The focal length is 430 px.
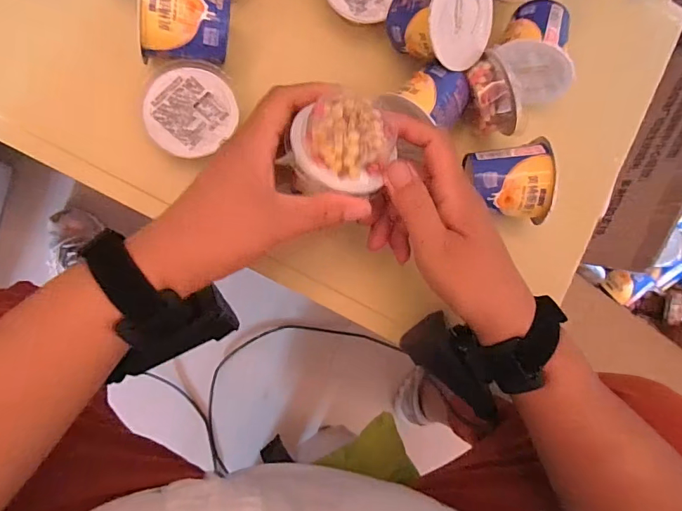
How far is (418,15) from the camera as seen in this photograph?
1.019 feet

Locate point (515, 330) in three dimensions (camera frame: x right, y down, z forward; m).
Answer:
(0.107, 0.045, 0.265)

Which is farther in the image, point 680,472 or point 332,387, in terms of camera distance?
point 332,387

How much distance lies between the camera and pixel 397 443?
500mm

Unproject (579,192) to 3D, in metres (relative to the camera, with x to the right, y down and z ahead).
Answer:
(0.223, -0.059, 0.400)

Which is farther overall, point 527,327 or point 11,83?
point 11,83

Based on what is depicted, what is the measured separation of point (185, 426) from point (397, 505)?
503 millimetres

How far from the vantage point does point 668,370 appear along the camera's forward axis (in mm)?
606

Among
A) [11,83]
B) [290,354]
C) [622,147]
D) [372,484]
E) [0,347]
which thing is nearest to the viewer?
[0,347]

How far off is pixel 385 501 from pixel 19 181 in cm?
71.9

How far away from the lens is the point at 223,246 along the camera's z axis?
0.791 feet

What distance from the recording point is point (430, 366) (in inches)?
12.60

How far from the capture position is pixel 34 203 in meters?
0.68

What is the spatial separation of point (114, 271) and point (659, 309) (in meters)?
0.80

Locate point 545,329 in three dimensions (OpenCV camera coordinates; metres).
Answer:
(0.128, 0.046, 0.271)

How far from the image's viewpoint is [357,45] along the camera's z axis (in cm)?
36.5

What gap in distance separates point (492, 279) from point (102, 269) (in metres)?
0.23

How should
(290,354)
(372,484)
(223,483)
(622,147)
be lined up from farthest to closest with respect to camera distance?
(290,354)
(622,147)
(372,484)
(223,483)

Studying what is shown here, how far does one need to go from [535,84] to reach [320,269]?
0.780 feet

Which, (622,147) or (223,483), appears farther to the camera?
(622,147)

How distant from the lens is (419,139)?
27.6 centimetres

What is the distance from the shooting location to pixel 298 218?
0.819 ft

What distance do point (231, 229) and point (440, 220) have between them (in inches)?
4.83
